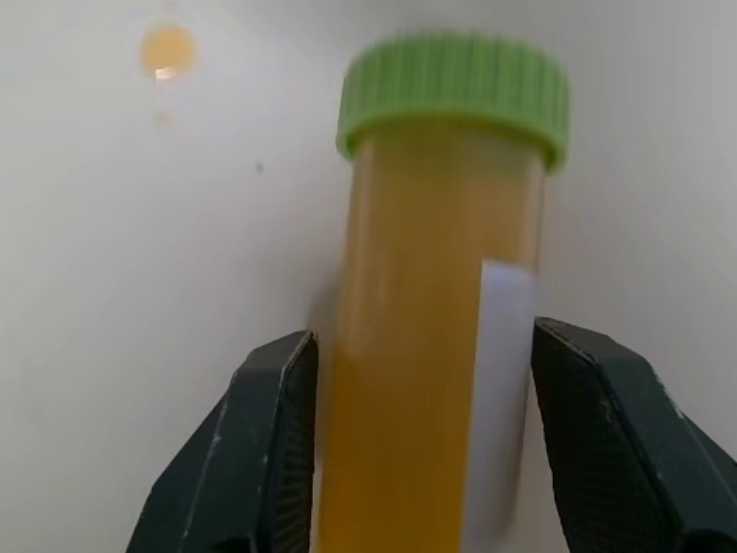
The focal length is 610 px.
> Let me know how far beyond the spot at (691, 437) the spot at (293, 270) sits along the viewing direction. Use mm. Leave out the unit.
41
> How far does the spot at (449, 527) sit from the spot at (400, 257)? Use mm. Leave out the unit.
36
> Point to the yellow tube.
(421, 395)
